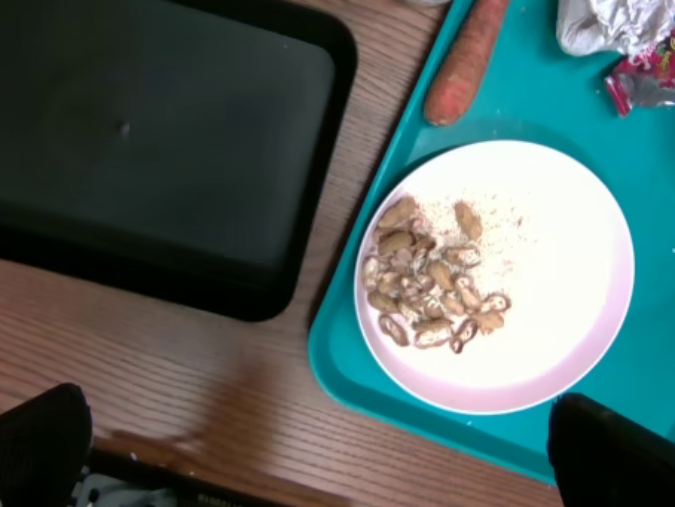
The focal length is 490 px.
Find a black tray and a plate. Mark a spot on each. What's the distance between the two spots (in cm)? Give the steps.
Black tray: at (97, 110), depth: about 30.6 cm
Plate: at (555, 246), depth: about 32.8 cm
Difference in the image plane: about 31.4 cm
Depth difference = 32.8 - 30.6 = 2.2 cm
Straight-line distance = sqrt(difference in the image plane^2 + depth difference^2) = sqrt(31.4^2 + 2.2^2) = 31.5 cm
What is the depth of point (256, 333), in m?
0.339
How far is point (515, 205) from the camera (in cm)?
32.1
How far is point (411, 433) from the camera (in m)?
0.358
